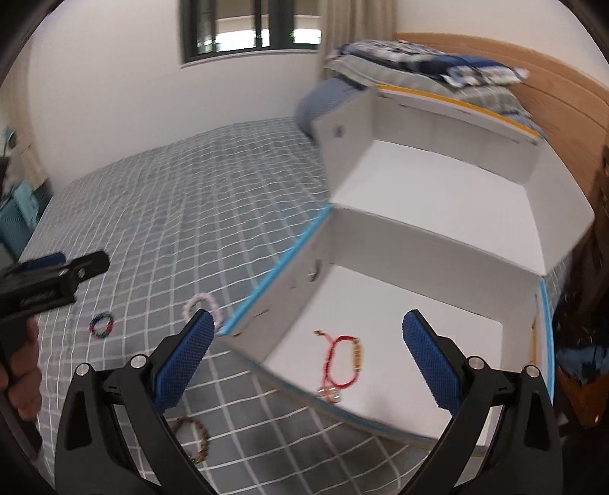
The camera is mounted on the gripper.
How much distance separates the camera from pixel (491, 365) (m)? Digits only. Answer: 0.235
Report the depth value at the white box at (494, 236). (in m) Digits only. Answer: 0.250
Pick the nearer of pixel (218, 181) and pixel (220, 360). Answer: pixel (220, 360)
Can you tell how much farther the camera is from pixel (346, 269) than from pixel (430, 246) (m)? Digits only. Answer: 0.107
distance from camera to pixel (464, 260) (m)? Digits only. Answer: 0.263
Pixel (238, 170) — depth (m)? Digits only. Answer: 0.750
